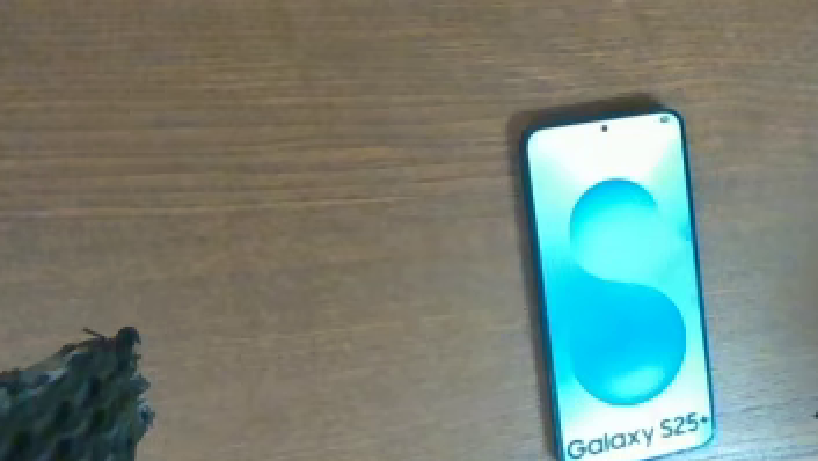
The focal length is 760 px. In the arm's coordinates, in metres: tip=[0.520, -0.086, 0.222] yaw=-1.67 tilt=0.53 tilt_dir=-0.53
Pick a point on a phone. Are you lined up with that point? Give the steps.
Phone: at (624, 297)
Spot straight below the gripper: (369, 213)
Error right in the image ≈ 0.110 m
Error up in the image ≈ -0.037 m
Image right, in the arm's axes = (cos(yaw), sin(yaw)) = (cos(-1.67), sin(-1.67)) = (-0.099, -0.995)
Image up, in the arm's axes = (-sin(yaw), cos(yaw)) = (0.995, -0.099)
Move = error right × image right + error up × image up = 0.110 × (-0.099, -0.995) + (-0.037) × (0.995, -0.099) = (-0.048, -0.106) m
Target = tip + move = (0.520, -0.086) + (-0.048, -0.106) = (0.472, -0.192) m
Length of the move = √((-0.048)² + (-0.106)²) = 0.116 m
Lined up (within 0.02 m)? 0.116 ≥ 0.02, so no
